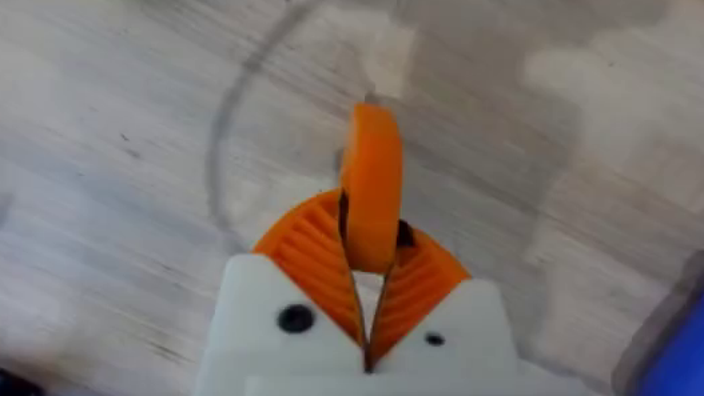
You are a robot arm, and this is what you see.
(1) Do you think pixel (190,210) or pixel (60,386) is closer to the camera?
Solution: Pixel (190,210).
(2) Give me the direct distance from pixel (198,112) to pixel (48,360).
Solution: ~21.6 cm.
(3) How far from pixel (190,210) is pixel (60,386)?
Solution: ~17.6 cm.
(4) 80 cm: is pixel (142,342) farther than that from the camera? True or false?
Solution: False.
(5) From the camera's point of view, which is nearer: pixel (198,112) or pixel (48,360)?
Solution: Pixel (198,112).
(6) Report the depth value at pixel (156,112).
Solution: ~27.5 cm.
(7) Could you work out the distance between pixel (253,158) and pixel (156,112)?
Solution: ~5.8 cm.
(8) What is the depth value of pixel (253,158)?
Solution: ~28.2 cm.
